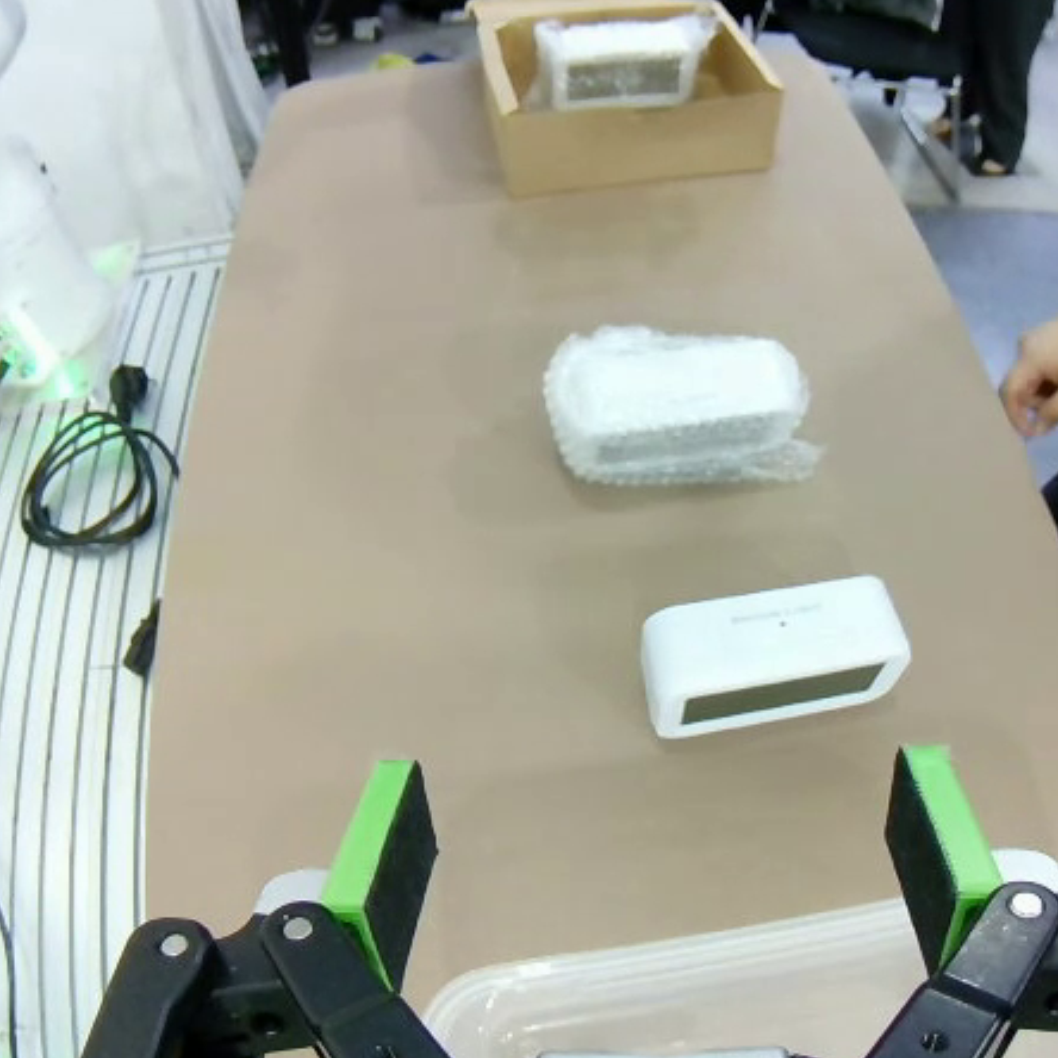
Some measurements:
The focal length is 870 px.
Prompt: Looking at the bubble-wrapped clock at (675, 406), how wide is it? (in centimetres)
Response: About 9.8 centimetres, judging by the image.

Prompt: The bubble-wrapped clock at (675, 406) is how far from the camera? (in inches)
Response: The bubble-wrapped clock at (675, 406) sits about 19.5 inches away.

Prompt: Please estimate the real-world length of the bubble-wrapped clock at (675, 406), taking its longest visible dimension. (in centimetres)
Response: My estimate is 15.4 centimetres.

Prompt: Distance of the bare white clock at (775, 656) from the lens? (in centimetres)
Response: The bare white clock at (775, 656) sits about 42.3 centimetres away.

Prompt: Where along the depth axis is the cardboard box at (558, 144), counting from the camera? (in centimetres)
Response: 67.1 centimetres or so.

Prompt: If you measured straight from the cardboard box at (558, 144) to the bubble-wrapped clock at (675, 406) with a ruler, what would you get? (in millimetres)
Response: It's about 318 millimetres.

